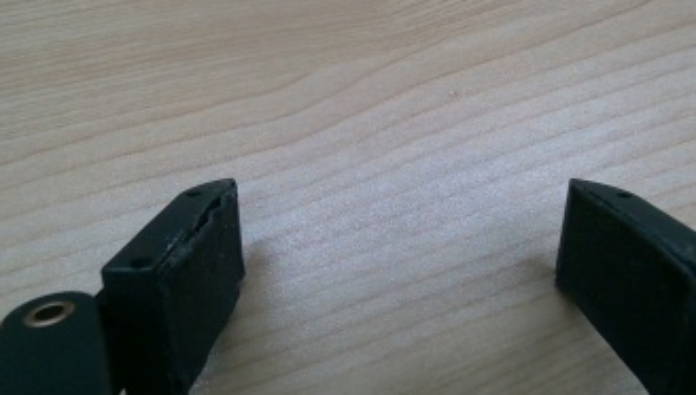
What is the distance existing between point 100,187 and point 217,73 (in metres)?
0.045

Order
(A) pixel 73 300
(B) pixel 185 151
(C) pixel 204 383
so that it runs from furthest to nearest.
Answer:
(B) pixel 185 151 → (C) pixel 204 383 → (A) pixel 73 300

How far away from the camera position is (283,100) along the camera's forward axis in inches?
5.07

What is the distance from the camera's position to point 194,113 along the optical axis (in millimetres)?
128

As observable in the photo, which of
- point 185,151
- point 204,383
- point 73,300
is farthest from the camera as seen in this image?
point 185,151

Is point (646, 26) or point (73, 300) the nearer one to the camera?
point (73, 300)

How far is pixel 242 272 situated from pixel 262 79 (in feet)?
0.191

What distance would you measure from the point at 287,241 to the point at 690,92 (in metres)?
0.120

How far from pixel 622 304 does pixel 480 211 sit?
4.5 cm

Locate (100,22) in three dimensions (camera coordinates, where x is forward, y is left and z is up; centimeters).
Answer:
(14.5, 7.8, 5.6)

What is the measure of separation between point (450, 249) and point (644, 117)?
0.068 meters

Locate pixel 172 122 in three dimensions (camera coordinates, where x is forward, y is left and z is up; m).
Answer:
(0.126, 0.048, 0.021)

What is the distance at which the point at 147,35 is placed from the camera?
14.2cm

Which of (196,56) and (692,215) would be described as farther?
(196,56)

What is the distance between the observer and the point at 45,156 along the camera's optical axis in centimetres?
12.2

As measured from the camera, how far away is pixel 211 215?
81 mm

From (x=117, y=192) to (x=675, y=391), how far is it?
119 millimetres

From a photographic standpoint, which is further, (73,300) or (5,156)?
(5,156)

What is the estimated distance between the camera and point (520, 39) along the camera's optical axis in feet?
0.452

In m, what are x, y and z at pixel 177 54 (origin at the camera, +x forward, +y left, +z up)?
(0.138, 0.051, 0.043)

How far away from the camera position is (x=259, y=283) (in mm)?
105

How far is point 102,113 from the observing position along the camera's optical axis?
12.8 cm

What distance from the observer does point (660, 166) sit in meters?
0.117
